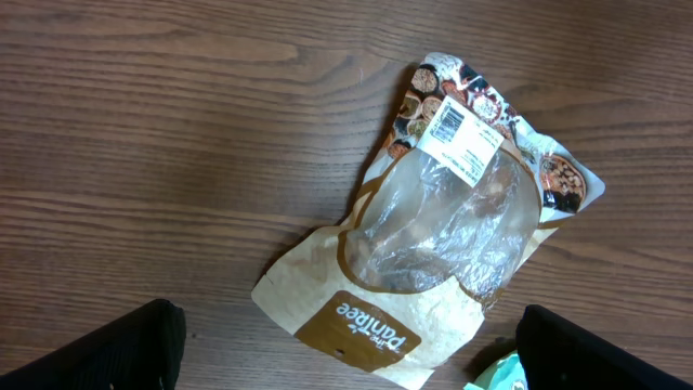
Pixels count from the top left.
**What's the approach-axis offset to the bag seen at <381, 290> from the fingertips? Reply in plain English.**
Still 0.102 metres.

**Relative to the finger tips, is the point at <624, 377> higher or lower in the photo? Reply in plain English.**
The point at <624, 377> is lower in the photo.

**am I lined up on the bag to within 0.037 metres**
Nope.

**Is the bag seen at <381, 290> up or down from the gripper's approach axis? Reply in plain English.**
In the gripper frame, pointing straight at the bag seen at <381, 290> requires the gripper to move down.

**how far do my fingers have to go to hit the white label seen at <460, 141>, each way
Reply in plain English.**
Roughly 0.070 metres right, 0.007 metres up and 0.139 metres forward.

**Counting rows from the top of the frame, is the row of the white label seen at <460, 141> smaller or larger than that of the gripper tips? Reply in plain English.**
The row number is smaller for the white label seen at <460, 141>.

